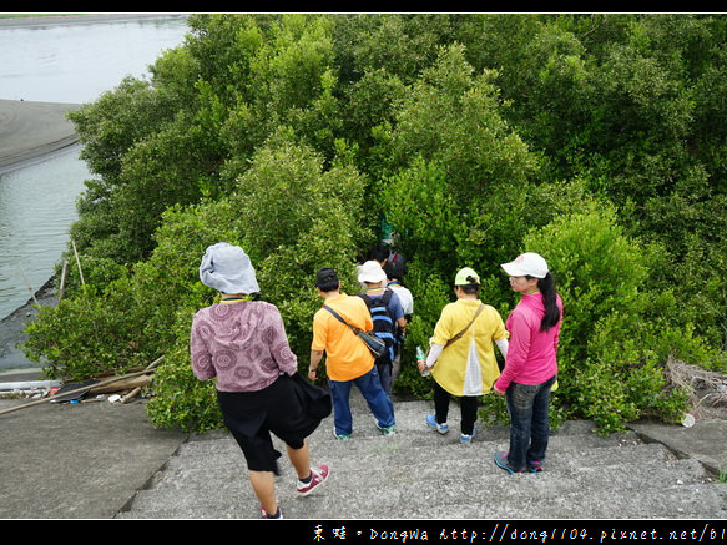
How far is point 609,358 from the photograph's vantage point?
559 cm

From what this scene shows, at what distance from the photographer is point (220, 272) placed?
332 centimetres

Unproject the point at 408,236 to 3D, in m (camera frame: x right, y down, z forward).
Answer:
(0.67, -0.54, 7.77)

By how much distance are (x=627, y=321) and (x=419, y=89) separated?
506cm

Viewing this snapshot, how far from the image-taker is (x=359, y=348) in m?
4.74

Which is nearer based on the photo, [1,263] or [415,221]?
[415,221]

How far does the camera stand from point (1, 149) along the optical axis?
38571mm

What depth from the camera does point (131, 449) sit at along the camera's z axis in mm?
5148

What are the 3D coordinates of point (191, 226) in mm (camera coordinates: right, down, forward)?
(-2328, -624, 7016)

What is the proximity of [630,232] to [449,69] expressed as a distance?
424 centimetres

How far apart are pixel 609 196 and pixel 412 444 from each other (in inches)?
284

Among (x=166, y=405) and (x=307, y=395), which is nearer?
(x=307, y=395)

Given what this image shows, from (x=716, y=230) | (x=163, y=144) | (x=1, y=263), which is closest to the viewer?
(x=716, y=230)

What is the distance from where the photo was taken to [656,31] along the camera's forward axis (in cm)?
1050

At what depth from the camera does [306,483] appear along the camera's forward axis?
385cm

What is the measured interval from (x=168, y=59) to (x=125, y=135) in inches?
117

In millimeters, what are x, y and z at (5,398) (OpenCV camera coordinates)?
(-5569, 1960, 8094)

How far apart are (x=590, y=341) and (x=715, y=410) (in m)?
1.41

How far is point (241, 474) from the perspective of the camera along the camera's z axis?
440cm

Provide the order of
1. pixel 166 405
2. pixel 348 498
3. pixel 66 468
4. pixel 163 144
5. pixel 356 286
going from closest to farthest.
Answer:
pixel 348 498, pixel 66 468, pixel 166 405, pixel 356 286, pixel 163 144

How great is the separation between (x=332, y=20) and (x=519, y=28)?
177 inches

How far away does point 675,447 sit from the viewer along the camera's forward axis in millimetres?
4481

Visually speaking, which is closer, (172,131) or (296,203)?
(296,203)
